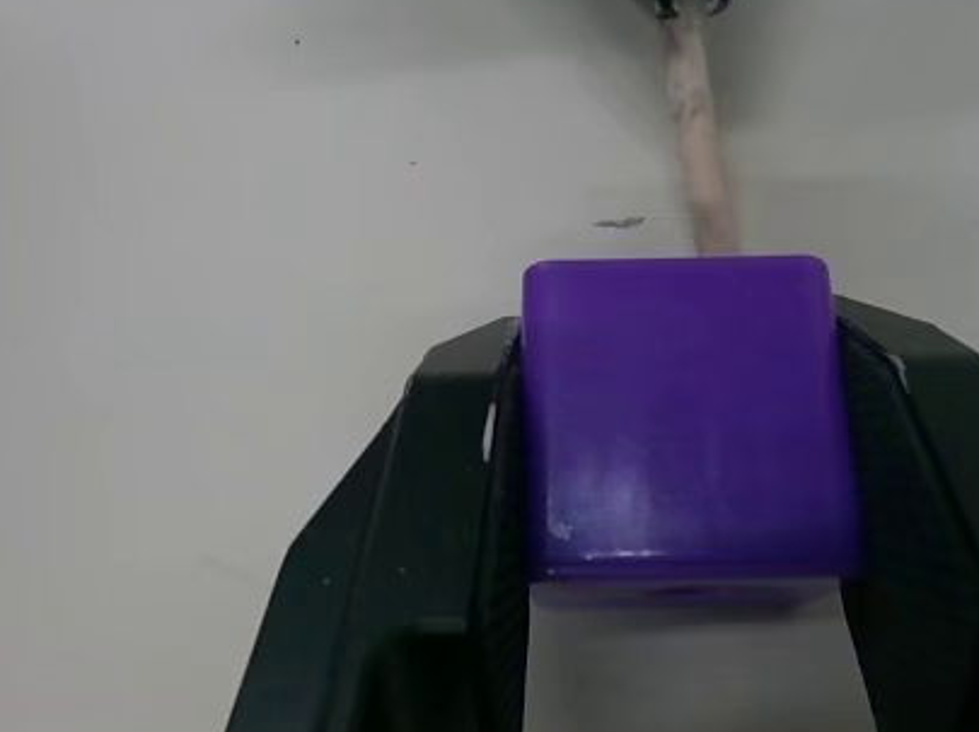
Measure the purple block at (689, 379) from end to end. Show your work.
Physical size ≈ 2.8 cm
Edge pixels: (685, 260), (696, 583)
Size in pixels = √((696 - 685)² + (583 - 260)²) = 323 px
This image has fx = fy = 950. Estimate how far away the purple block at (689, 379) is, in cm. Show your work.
Distance from the camera = focal length · physical size / size in pixels = 950 · 2.8 / 323 = 8.2 cm
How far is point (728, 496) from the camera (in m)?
0.08
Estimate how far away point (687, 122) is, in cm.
11.8
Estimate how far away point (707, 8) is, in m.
0.11
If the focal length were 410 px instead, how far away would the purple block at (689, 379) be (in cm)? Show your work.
Distance from the camera = focal length · physical size / size in pixels = 410 · 2.8 / 323 = 3.6 cm
